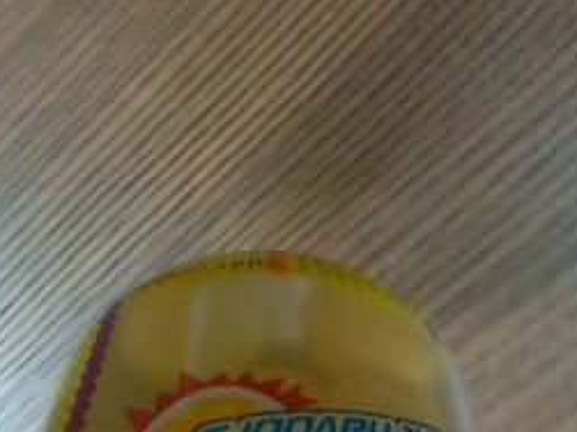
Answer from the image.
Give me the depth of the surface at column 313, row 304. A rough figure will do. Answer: Close to 9 centimetres.
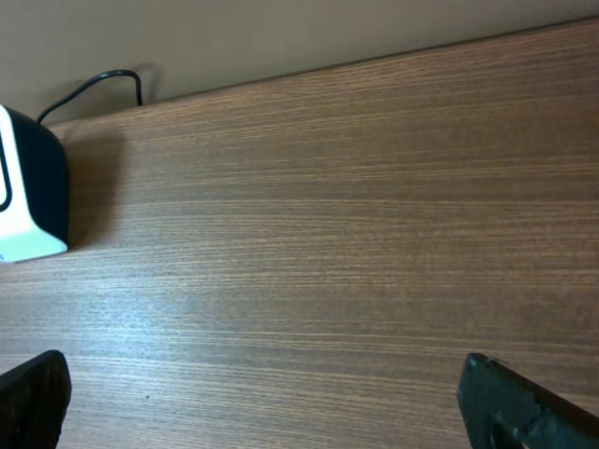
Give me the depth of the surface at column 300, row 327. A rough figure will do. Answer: Close to 29 centimetres.
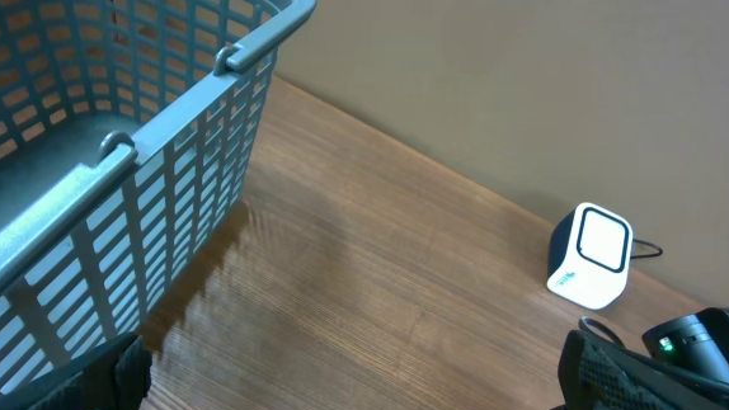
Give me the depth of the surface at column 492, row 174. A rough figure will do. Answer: Close to 70 centimetres.
